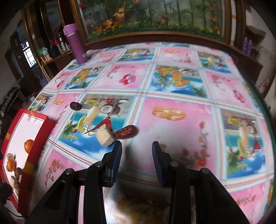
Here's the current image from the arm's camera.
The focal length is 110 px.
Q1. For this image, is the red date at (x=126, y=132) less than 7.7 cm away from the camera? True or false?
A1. false

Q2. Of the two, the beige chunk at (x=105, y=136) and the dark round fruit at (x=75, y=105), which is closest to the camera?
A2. the beige chunk

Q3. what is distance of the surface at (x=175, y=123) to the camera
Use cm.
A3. ~15.2 cm

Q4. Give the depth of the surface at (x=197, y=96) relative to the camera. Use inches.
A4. ~7.1 in

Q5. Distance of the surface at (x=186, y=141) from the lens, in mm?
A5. ~134 mm

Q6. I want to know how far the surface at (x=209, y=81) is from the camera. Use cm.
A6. ~20.7 cm

